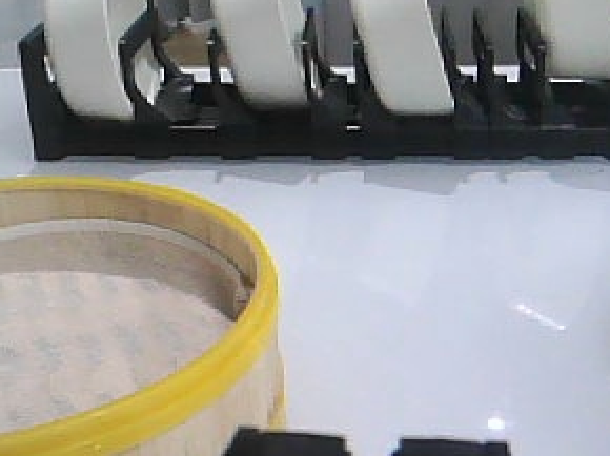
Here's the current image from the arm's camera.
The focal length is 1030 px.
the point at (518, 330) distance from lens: 49 cm
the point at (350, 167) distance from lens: 69 cm
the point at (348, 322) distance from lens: 50 cm
